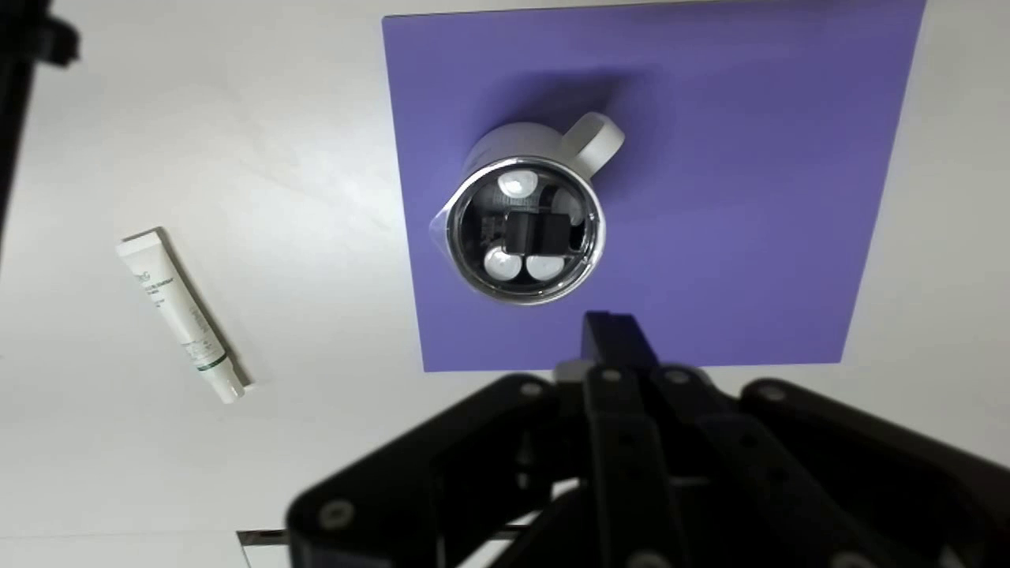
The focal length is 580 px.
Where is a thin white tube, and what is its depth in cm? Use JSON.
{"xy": [180, 312], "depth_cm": 43.5}
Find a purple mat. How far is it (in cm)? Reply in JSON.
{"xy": [750, 181], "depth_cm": 40.4}
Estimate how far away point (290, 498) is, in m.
0.541
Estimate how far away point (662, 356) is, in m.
0.470
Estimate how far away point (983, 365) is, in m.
0.468
